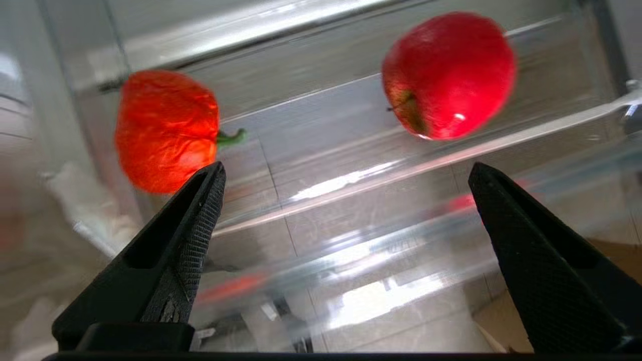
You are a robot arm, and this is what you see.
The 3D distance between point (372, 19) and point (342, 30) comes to 0.033 m.
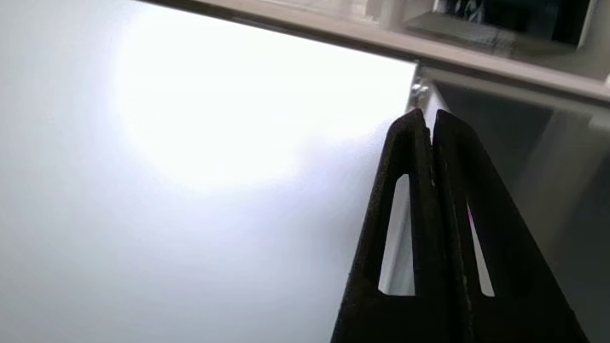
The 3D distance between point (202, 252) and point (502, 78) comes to 0.428 m.
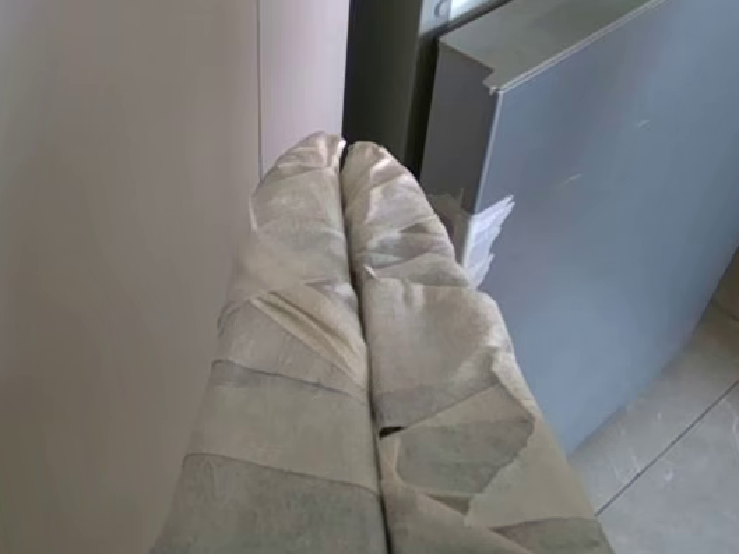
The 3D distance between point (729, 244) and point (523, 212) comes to 0.633 m.
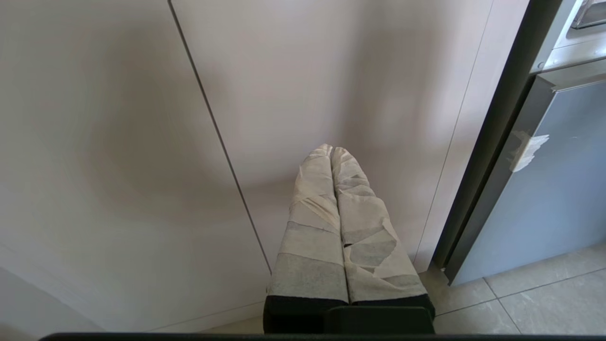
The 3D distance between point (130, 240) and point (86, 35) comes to 0.421 m.
